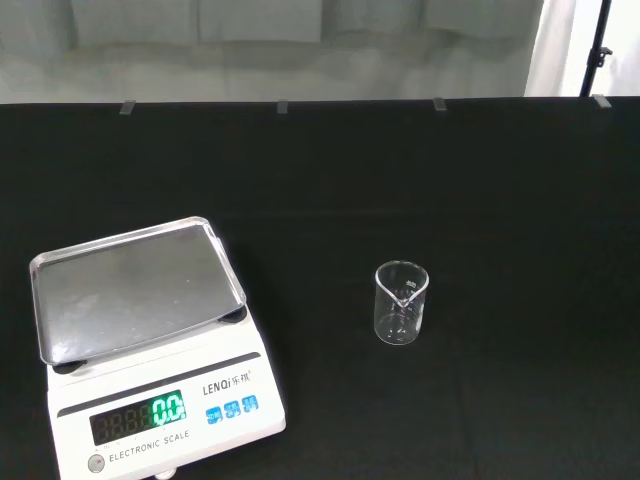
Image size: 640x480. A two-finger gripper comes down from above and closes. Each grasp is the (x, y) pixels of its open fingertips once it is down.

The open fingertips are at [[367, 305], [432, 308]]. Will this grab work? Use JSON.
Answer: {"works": true}

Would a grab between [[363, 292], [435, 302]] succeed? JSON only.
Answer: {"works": true}

